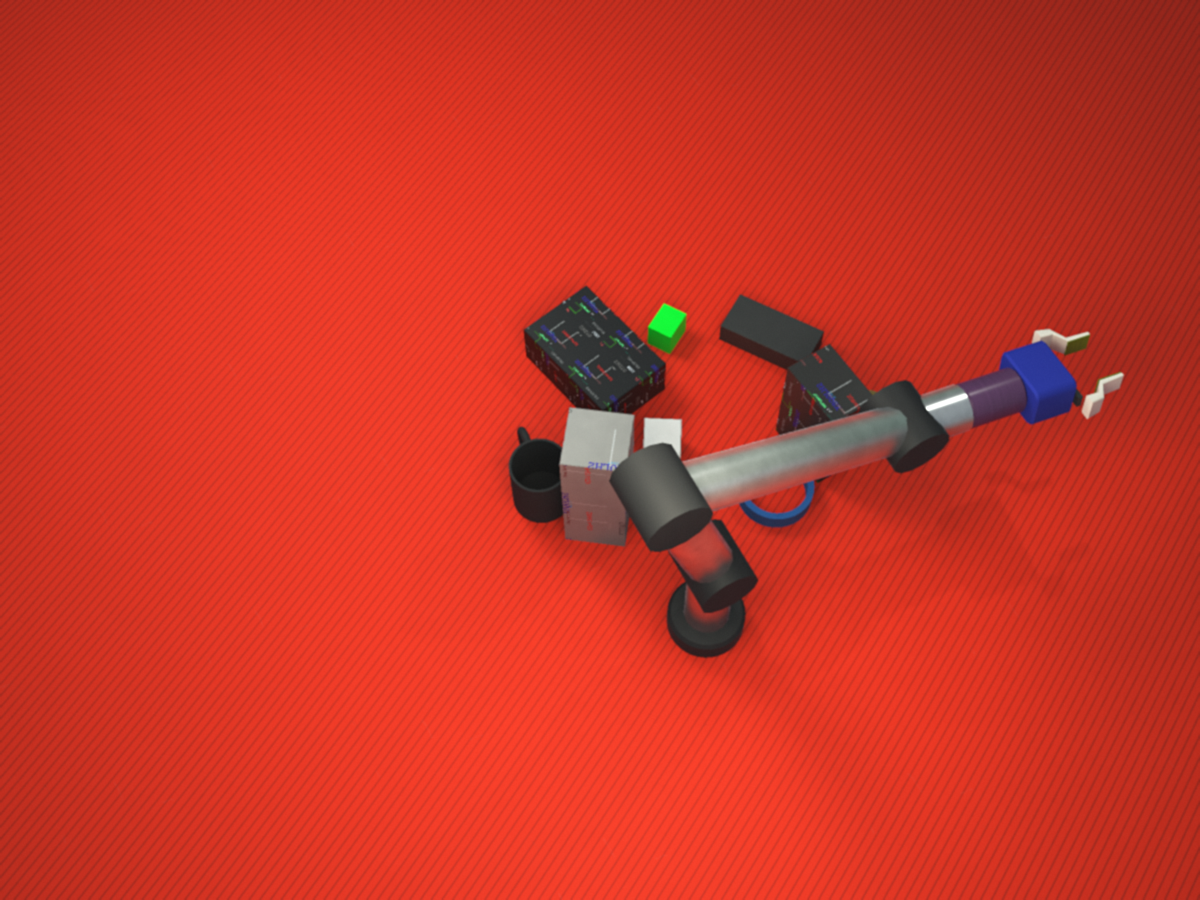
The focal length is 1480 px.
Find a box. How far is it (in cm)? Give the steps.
Position in the image: (769, 333)
Opposite edges: (760, 357), (780, 312)
Span in the image = √((780 − 760)² + (357 − 312)²) = 49 px
True span ≈ 6.4 cm
Distance = focal length × true span ÷ span in the image = 1480 × 6.4 ÷ 49 = 193.3 cm
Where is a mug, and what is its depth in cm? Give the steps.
Position in the image: (536, 474)
Opposite edges: (534, 439), (536, 522)
Span in the image = √((536 − 534)² + (522 − 439)²) = 83 px
True span ≈ 10.0 cm
Distance = focal length × true span ÷ span in the image = 1480 × 10.0 ÷ 83 = 178.3 cm
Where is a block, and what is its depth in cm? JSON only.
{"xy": [666, 328], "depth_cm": 186.4}
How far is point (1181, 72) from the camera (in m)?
2.104
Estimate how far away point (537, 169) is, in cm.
203.6
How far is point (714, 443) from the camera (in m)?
1.832
